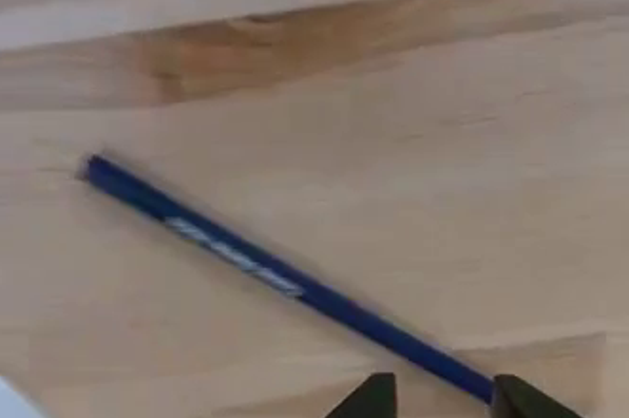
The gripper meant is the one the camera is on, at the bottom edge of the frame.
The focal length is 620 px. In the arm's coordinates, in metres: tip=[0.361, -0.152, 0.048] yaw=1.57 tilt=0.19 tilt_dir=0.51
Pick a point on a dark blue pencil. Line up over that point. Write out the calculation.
Dark blue pencil: at (270, 280)
Where the gripper would land: (414, 257)
Gap right in the image ≈ -0.038 m
Gap up in the image ≈ -0.004 m
Image right, in the arm's axes = (cos(yaw), sin(yaw)) = (cos(1.57), sin(1.57)) = (0.001, 1.000)
Image up, in the arm's axes = (-sin(yaw), cos(yaw)) = (-1.000, 0.001)
Move = gap right * image right + gap up * image up = -0.038 * (0.001, 1.000) + (-0.004) * (-1.000, 0.001) = (0.004, -0.038) m
Target = tip + move = (0.361, -0.152) + (0.004, -0.038) = (0.365, -0.190) m
Distance to move = sqrt(0.004^2 + (-0.038)^2) = 0.038 m
Lined up to begin with (within 0.02 m)? 0.038 >= 0.02, so no
